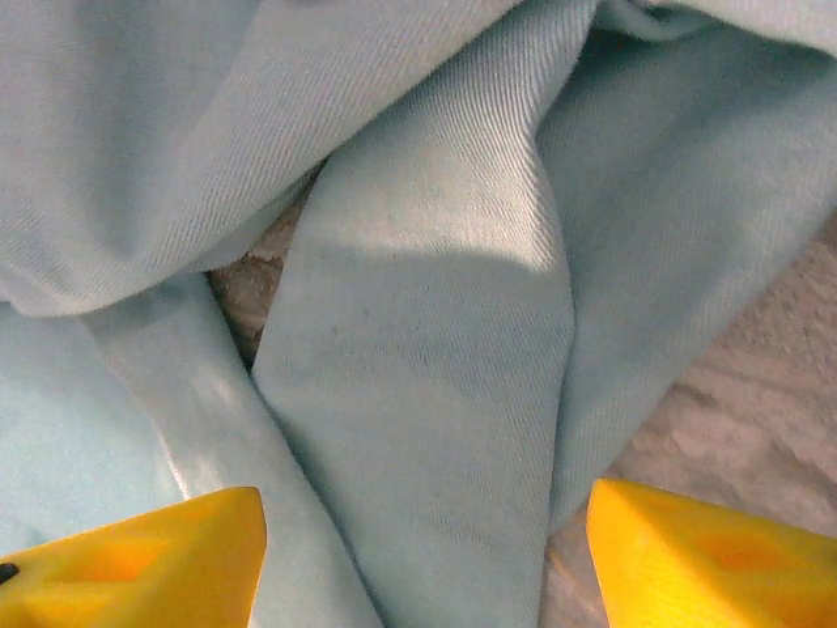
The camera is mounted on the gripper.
Input: Tell me the along-axis distance from the gripper's tips to the cloth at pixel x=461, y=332. Roughly is fine.
Output: Roughly 7 centimeters.
Input: Is the gripper's aim off the cloth by no more than 2.7 centimeters? (Y/N)
Output: Y.
